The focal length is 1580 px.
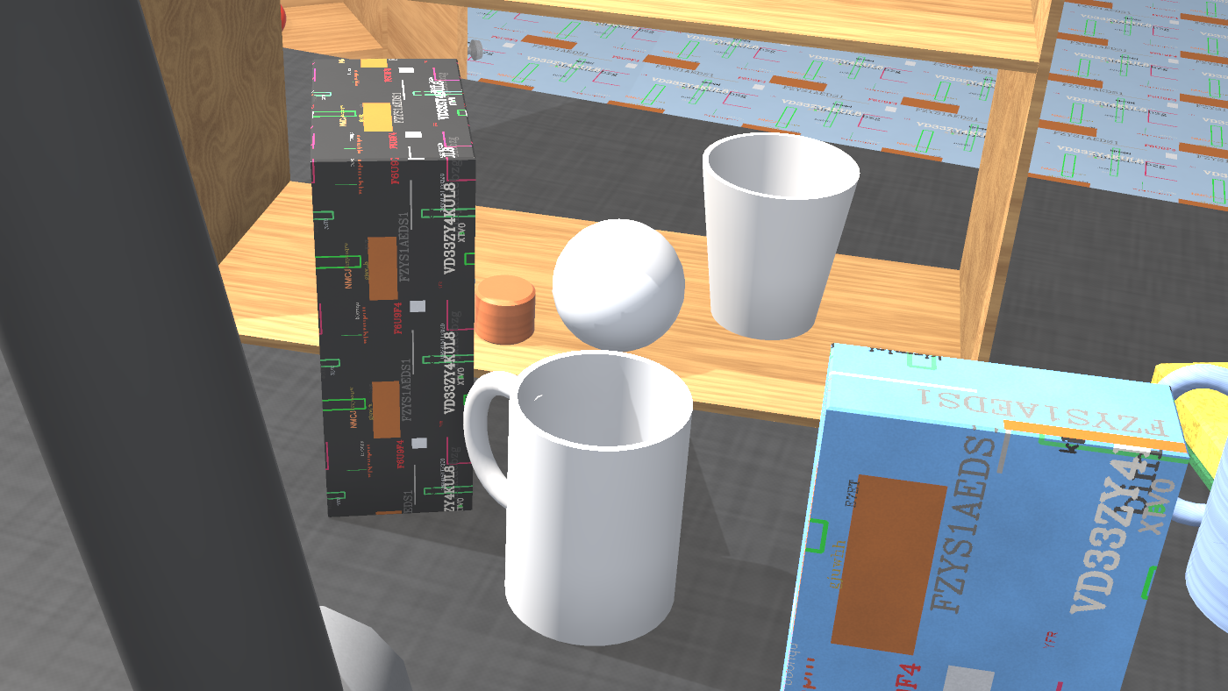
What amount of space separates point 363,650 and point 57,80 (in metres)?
0.191

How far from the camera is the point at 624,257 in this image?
0.764m

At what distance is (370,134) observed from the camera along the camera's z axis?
0.618 m

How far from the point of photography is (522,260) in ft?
2.895

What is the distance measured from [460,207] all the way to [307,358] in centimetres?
21.0

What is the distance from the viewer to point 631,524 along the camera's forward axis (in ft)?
1.956

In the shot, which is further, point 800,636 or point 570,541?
point 570,541

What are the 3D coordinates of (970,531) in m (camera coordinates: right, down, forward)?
(0.106, 0.055, 0.468)

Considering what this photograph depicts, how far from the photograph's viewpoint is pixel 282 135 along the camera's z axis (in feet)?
3.039

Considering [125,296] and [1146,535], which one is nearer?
[125,296]

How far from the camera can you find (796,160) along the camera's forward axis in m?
0.835

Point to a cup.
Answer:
[773, 233]

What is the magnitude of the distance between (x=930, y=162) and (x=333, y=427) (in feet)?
1.710

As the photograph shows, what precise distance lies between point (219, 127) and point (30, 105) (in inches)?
21.49

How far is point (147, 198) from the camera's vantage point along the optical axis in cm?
32.2

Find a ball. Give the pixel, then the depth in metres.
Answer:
(618, 285), 0.762 metres

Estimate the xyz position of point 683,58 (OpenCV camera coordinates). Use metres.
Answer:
(0.159, -0.653, 3.598)

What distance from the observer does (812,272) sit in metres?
0.802

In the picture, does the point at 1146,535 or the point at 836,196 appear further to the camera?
the point at 836,196
